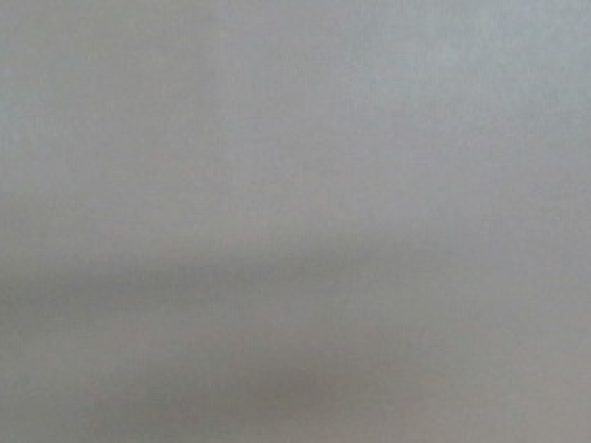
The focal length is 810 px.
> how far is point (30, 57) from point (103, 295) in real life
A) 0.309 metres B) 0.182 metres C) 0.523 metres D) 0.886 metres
B
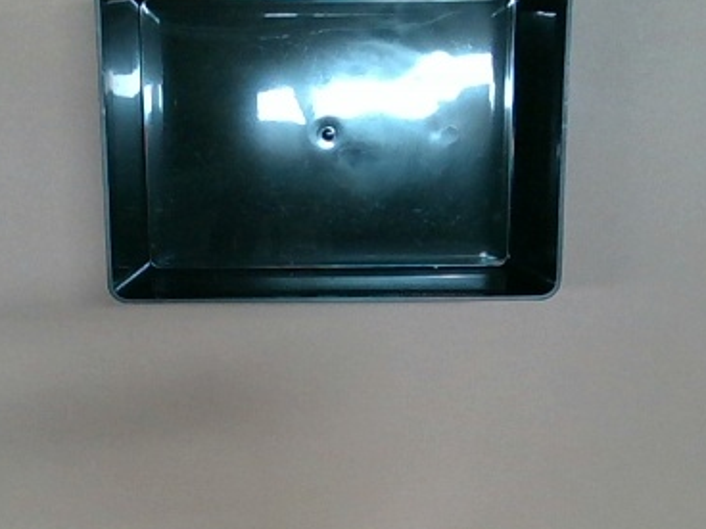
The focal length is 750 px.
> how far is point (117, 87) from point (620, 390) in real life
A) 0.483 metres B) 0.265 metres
A
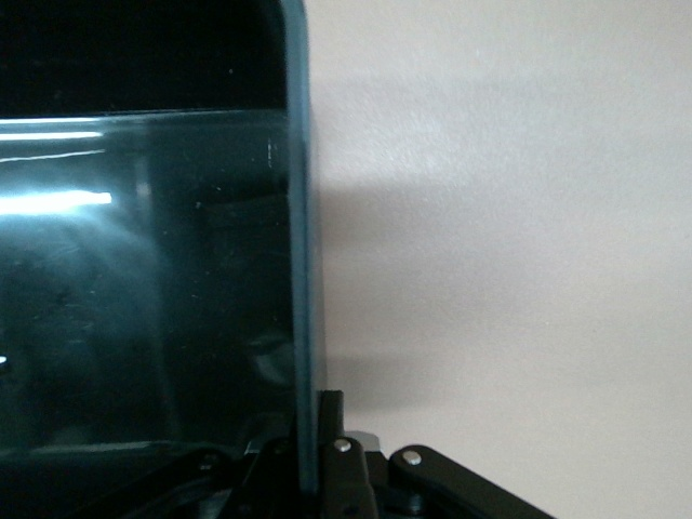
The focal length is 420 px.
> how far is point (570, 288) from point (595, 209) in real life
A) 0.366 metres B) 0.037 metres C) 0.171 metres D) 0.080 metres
B
